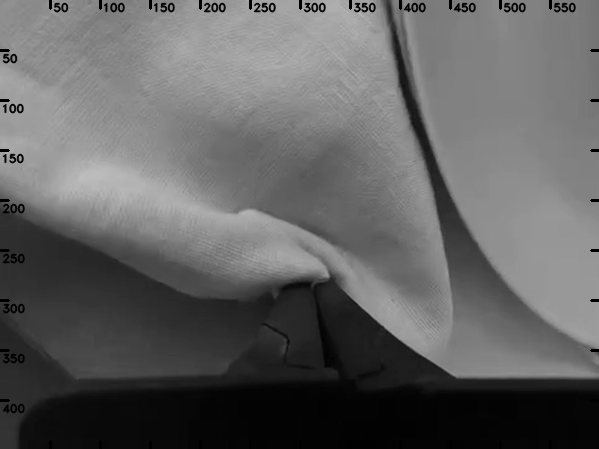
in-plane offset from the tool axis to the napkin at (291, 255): 0.7 cm to the left / 1.0 cm up
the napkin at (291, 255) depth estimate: 11.2 cm
